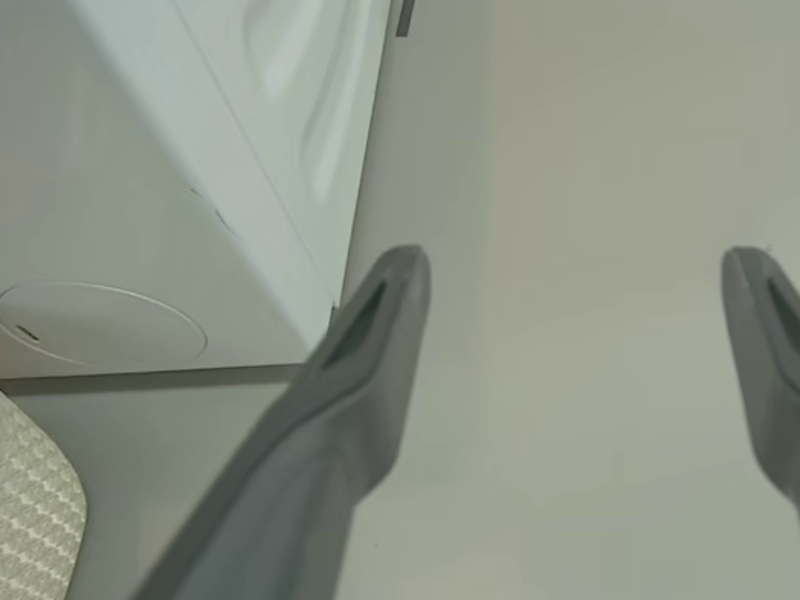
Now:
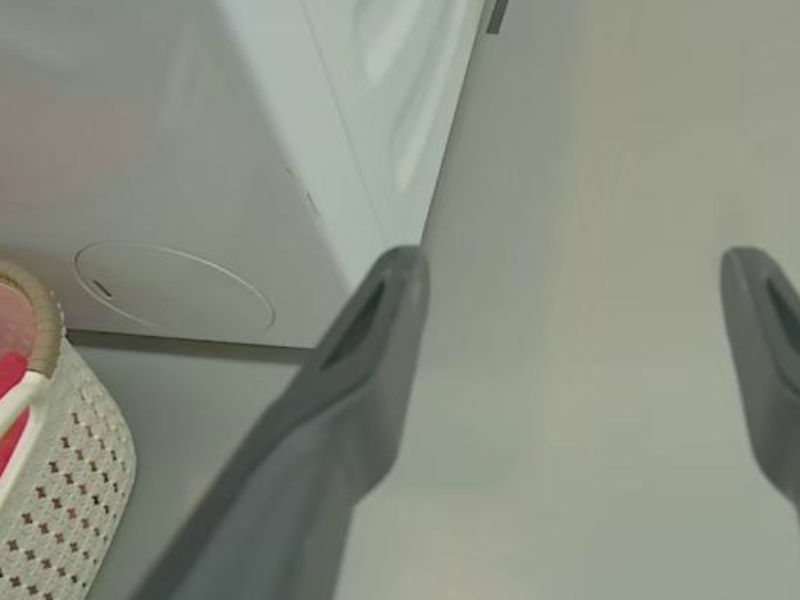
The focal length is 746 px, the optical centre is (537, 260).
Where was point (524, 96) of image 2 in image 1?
[438, 95]
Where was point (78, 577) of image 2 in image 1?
out of view
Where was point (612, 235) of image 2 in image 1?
[538, 220]
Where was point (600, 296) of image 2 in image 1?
[532, 280]
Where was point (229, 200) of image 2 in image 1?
[140, 228]
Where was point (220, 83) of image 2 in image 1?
[110, 111]
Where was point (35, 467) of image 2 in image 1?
out of view
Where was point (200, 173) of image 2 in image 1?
[106, 204]
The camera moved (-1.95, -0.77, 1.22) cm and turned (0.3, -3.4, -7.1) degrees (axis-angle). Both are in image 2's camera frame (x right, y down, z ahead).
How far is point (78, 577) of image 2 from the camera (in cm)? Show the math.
Match in image 1: out of view, so can't triangulate
Estimated depth ~ 39.8 cm
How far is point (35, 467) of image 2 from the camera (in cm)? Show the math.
Match in image 1: out of view, so can't triangulate
Estimated depth ~ 34.4 cm
